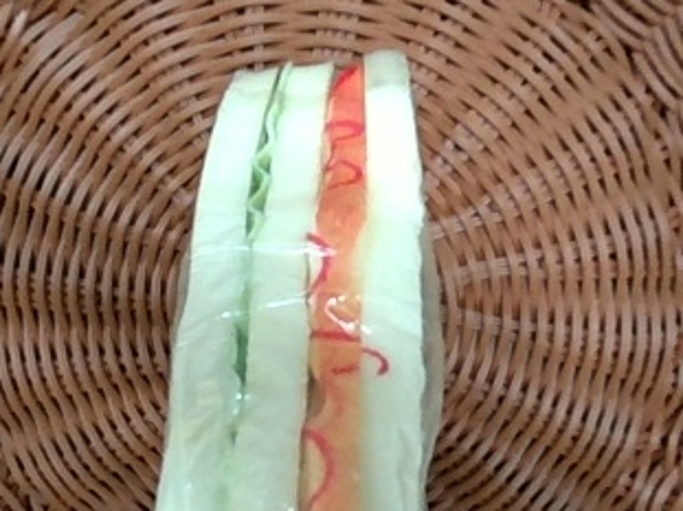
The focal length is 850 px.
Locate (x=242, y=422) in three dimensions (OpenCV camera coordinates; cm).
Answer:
(-1.8, 3.1, 15.6)

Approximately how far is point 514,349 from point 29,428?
0.478 ft

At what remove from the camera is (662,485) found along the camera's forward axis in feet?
0.786

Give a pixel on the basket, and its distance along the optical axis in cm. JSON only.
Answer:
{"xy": [675, 253], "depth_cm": 23.8}

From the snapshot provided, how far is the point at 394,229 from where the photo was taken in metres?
0.178

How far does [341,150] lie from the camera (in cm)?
19.0

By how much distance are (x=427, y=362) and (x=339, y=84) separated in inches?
2.86

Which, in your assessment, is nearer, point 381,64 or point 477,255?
point 381,64

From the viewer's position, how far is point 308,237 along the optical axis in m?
0.177

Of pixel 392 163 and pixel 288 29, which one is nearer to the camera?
pixel 392 163

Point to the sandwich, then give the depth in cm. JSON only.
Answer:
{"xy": [304, 424], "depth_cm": 15.5}

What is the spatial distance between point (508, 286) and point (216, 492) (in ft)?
0.383

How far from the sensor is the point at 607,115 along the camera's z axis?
232mm

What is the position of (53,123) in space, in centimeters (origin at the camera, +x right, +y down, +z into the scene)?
(-8.1, -3.7, 24.3)

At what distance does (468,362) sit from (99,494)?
0.385 ft

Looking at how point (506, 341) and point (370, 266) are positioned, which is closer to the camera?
point (370, 266)

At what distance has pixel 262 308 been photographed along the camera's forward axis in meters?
0.168

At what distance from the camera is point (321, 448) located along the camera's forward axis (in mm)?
153

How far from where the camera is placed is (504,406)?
243 millimetres
